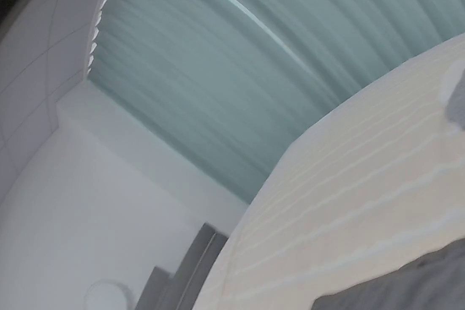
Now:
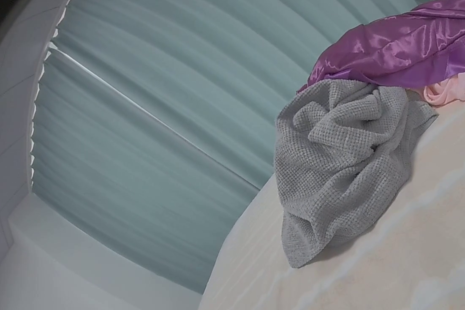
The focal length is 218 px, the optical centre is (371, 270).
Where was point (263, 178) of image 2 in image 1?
[342, 94]
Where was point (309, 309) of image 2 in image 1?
out of view
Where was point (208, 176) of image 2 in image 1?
[285, 81]
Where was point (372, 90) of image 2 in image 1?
out of view
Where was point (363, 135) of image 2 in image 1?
out of view
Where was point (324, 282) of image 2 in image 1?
out of view
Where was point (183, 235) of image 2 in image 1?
[243, 137]
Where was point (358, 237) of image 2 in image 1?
out of view
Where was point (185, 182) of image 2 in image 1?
[260, 82]
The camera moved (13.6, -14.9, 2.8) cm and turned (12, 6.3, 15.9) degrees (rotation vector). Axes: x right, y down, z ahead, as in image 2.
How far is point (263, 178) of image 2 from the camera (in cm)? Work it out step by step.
In image 1: (342, 94)
Lens distortion: too large to triangulate
Estimated depth: about 134.9 cm
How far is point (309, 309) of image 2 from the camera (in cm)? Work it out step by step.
In image 1: out of view, so can't triangulate
Estimated depth: about 20.0 cm
